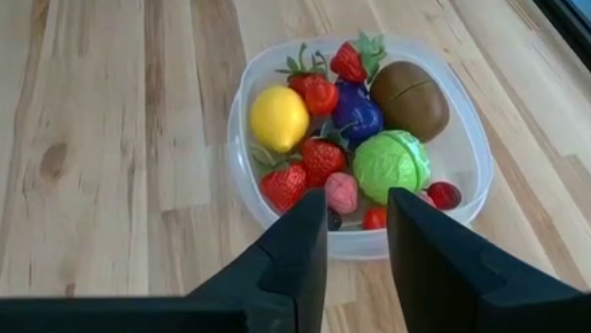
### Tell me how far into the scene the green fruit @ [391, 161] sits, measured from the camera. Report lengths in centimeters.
28.8 centimetres

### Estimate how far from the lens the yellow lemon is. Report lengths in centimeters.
30.4 centimetres

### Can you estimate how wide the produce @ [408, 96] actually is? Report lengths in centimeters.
4.4 centimetres

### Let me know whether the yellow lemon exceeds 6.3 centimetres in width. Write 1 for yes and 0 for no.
0

